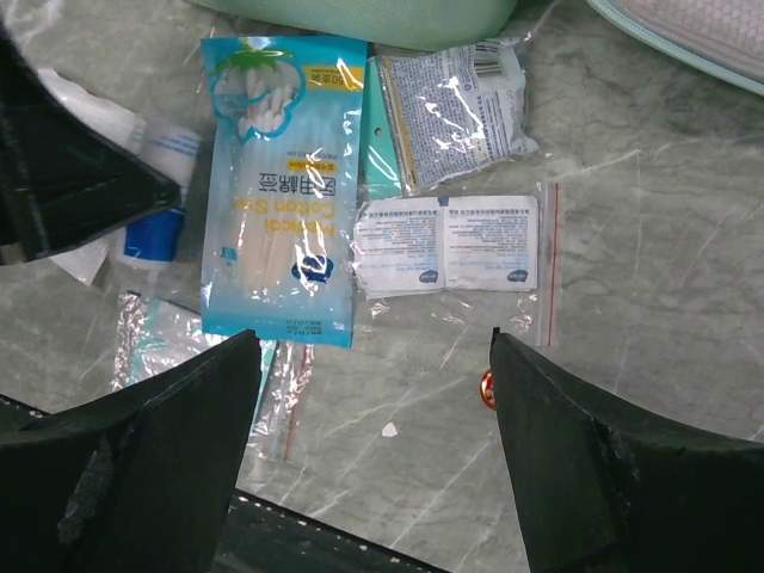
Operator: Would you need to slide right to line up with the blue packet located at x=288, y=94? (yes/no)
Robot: No
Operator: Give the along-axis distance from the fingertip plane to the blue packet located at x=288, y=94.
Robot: 16.3 cm
